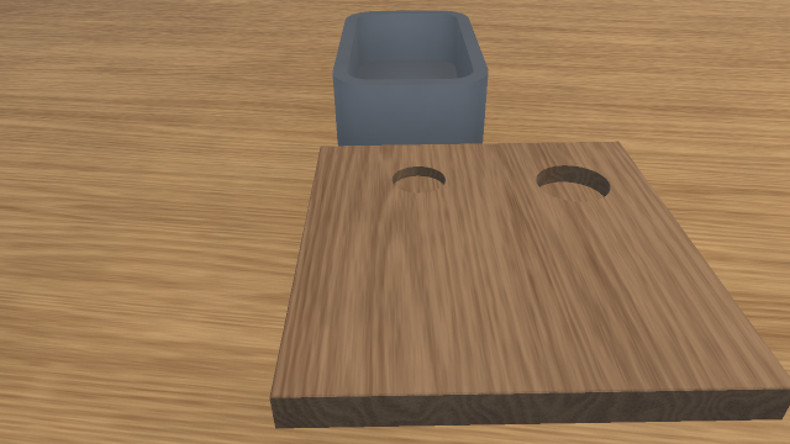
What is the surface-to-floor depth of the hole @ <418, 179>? 0.2in
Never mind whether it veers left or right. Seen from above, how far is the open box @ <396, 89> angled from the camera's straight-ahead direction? 0°
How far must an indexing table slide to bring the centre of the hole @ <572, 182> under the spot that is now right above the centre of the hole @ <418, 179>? 3.0in
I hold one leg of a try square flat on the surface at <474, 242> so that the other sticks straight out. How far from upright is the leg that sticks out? 0°
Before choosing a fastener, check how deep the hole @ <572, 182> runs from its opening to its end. 0.4in
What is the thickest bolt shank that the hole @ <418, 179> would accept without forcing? 1.0in
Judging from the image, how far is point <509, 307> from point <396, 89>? 6.1in
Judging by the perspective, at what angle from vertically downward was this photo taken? 56°
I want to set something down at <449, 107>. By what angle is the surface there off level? 90°
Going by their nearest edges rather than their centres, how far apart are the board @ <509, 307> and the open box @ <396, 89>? 0.6in
